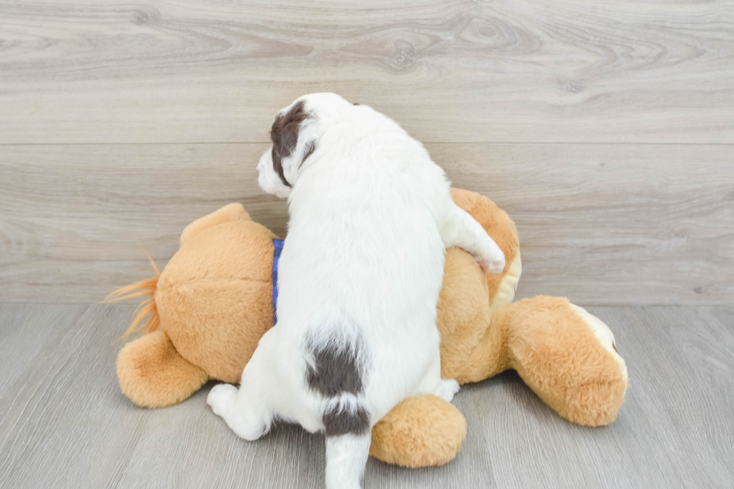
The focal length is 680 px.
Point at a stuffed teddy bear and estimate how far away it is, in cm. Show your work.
Pixel: (470, 327)
Endpoints: (111, 297), (624, 365)
Size in the image = √((624 − 111)² + (365 − 297)²) = 517 px
Physical size ≈ 43.0 cm
Depth = focal length × physical size ÷ size in the image = 680 × 43.0 ÷ 517 = 56.6 cm
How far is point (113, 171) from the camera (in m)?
0.660
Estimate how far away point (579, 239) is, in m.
0.680
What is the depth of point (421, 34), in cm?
60.4
